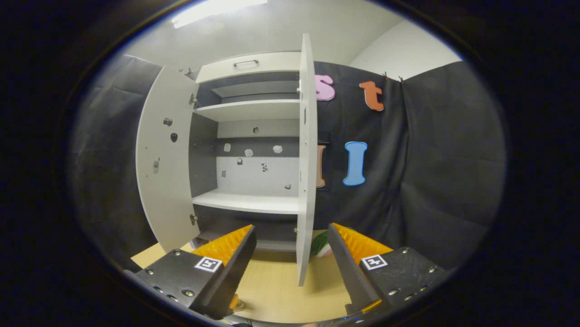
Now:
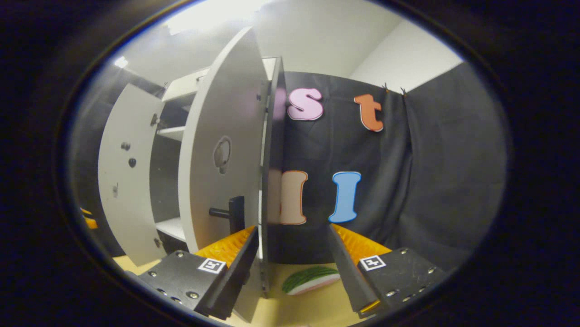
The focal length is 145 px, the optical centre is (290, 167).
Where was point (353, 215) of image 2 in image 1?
[362, 180]
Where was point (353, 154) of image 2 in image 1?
[360, 128]
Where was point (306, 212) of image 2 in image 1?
[324, 176]
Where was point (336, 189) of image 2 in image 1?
[348, 156]
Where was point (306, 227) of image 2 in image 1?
[325, 190]
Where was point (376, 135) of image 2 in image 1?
[378, 114]
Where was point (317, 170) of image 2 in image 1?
[332, 140]
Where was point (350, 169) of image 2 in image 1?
[358, 139]
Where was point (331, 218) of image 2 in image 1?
[344, 181]
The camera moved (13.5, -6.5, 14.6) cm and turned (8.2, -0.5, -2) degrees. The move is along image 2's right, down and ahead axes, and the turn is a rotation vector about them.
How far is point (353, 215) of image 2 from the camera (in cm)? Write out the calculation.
Same point in image 1: (362, 180)
Lens distortion: too large to triangulate
Depth ≈ 70.1 cm
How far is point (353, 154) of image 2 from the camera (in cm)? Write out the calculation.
Same point in image 1: (360, 128)
Lens distortion: too large to triangulate
Depth ≈ 70.1 cm
